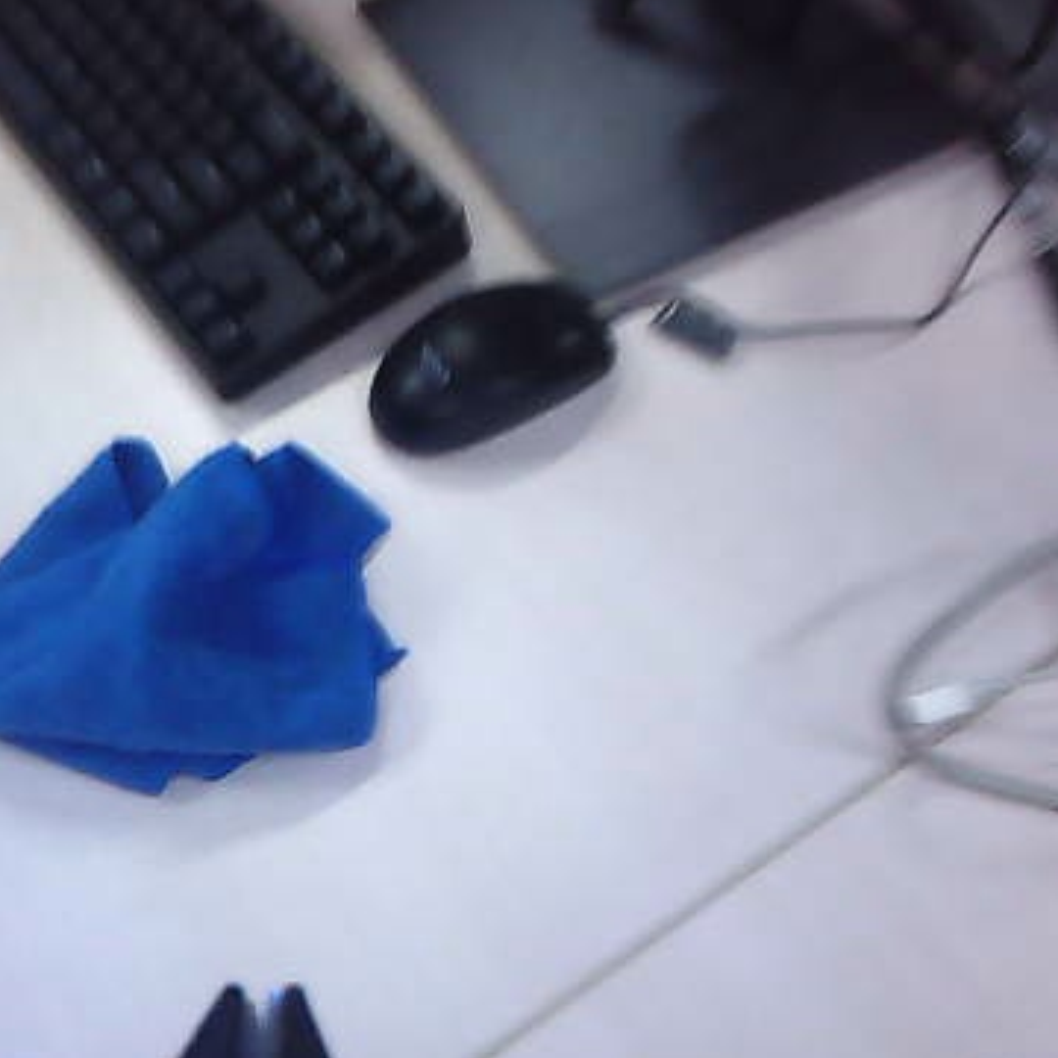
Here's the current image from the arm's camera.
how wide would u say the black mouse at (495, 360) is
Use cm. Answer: 6.1
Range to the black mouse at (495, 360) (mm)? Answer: 559
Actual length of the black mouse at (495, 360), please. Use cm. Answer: 10.9
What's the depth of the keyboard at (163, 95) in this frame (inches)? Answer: 24.9
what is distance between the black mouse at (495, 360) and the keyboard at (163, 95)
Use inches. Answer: 8.4
